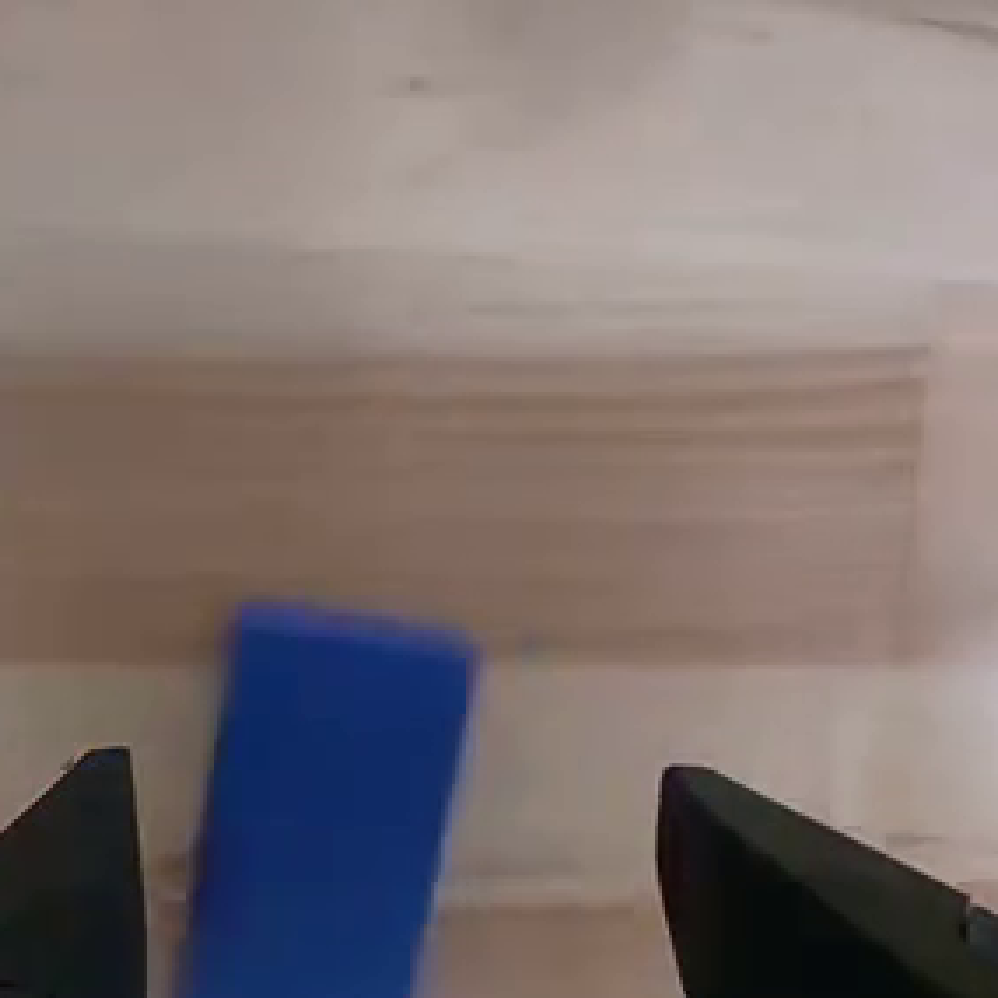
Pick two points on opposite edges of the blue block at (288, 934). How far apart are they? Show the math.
Physical size: about 2.5 cm
Endpoints: (192, 920), (420, 955)
Size in pixels = sqrt((420 - 192)^2 + (955 - 920)^2) = 231 px
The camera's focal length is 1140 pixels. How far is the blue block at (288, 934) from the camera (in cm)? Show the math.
Depth = focal length * physical size / size in pixels = 1140 * 2.5 / 231 = 12.3 cm
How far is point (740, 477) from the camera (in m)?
0.13
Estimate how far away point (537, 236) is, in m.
0.12
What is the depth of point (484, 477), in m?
0.12
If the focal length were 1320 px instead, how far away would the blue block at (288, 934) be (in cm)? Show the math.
Depth = focal length * physical size / size in pixels = 1320 * 2.5 / 231 = 14.3 cm
